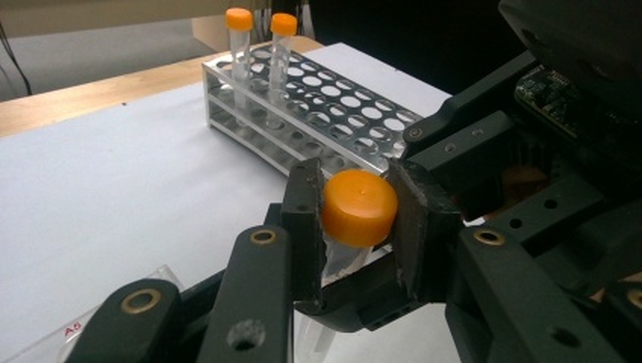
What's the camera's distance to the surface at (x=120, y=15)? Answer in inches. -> 52.2 inches
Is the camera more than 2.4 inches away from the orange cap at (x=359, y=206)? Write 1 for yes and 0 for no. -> 1
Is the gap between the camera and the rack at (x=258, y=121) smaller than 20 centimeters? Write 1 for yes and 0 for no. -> 0
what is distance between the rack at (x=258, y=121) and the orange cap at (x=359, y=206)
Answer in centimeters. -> 23.6 centimeters
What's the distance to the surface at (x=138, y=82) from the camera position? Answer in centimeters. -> 44.3 centimeters
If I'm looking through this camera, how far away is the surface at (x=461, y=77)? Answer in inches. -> 41.7 inches
